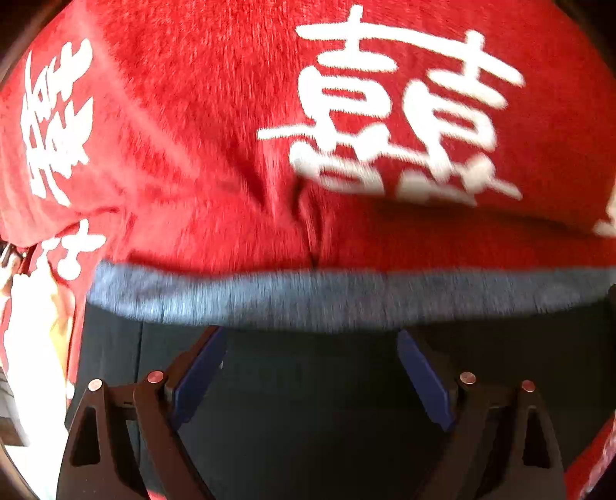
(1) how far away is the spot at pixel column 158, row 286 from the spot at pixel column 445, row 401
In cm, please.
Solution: 20.3
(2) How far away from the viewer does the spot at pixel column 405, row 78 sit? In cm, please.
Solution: 8.6
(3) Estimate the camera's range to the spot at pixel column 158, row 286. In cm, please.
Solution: 16.6
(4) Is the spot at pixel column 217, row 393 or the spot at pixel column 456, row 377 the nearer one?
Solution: spot at pixel column 456, row 377
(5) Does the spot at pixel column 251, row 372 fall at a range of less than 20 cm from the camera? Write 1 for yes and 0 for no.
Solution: 1
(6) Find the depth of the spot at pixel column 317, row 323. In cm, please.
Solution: 14.2
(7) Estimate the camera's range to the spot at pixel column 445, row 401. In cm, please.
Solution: 6.1
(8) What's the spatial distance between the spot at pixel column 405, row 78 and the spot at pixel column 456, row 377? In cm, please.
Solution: 13.7
